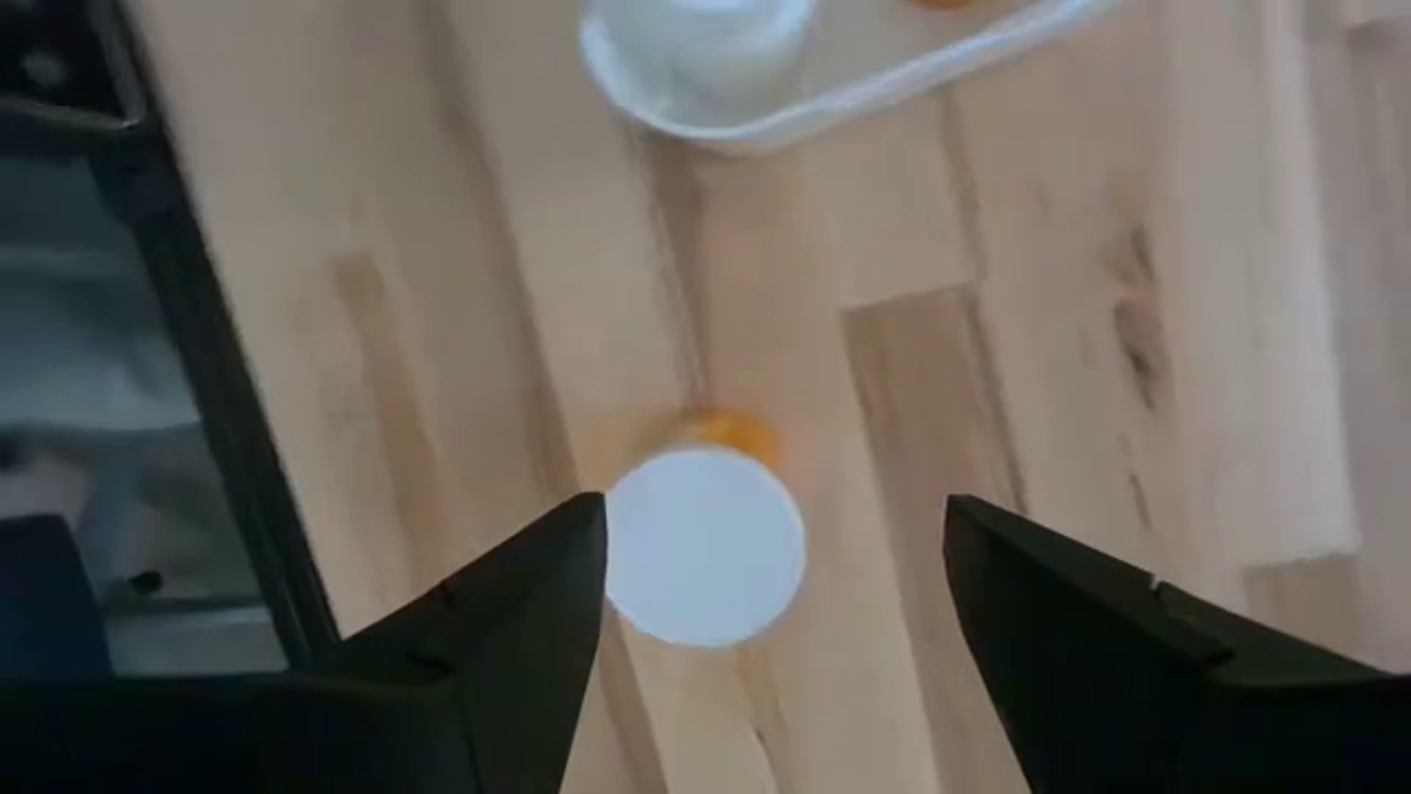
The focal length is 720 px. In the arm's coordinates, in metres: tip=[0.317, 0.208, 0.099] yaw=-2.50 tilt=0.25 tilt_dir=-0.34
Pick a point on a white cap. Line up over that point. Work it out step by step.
White cap: pixel (708, 554)
Going straight down, the gripper lands at: (803, 410)
Gap right in the image ≈ -0.017 m
Gap up in the image ≈ -0.020 m
Image right, in the arm's axes = (cos(yaw), sin(yaw)) = (cos(-2.50), sin(-2.50)) = (-0.801, -0.598)
Image up, in the arm's axes = (-sin(yaw), cos(yaw)) = (0.598, -0.801)
Move = gap right × image right + gap up × image up = -0.017 × (-0.801, -0.598) + (-0.020) × (0.598, -0.801) = (0.002, 0.026) m
Target = tip + move = (0.317, 0.208) + (0.002, 0.026) = (0.319, 0.234) m
Distance to move = √(0.002² + 0.026²) = 0.026 m
Already lined up (within 0.02 m)? 0.026 ≥ 0.02, so no
